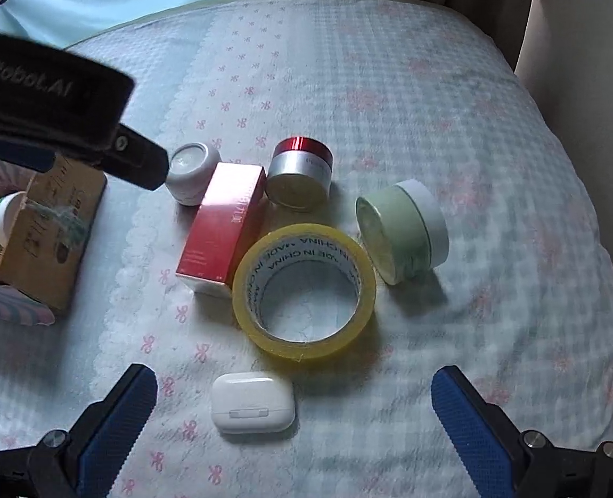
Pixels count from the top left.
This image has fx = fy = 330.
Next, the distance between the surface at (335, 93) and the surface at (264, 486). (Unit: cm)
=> approximately 38.8 centimetres
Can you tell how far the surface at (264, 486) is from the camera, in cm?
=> approximately 17.6 centimetres
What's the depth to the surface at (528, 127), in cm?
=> approximately 33.3 centimetres
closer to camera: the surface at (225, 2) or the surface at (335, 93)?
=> the surface at (335, 93)
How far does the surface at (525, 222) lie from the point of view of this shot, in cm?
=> approximately 26.0 centimetres
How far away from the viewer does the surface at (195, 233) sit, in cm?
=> approximately 23.6 centimetres
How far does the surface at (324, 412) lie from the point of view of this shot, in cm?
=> approximately 20.2 centimetres
